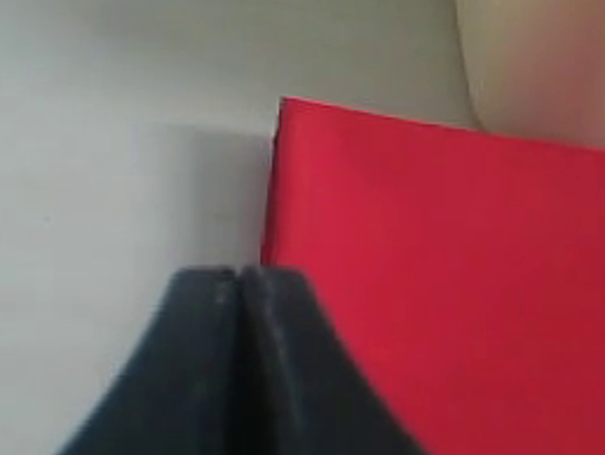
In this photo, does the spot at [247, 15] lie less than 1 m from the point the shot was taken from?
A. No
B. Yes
B
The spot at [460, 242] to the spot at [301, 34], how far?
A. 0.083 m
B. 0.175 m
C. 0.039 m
B
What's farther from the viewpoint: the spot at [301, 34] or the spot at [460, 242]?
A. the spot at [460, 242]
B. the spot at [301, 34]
B
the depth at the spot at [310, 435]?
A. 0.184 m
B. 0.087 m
B
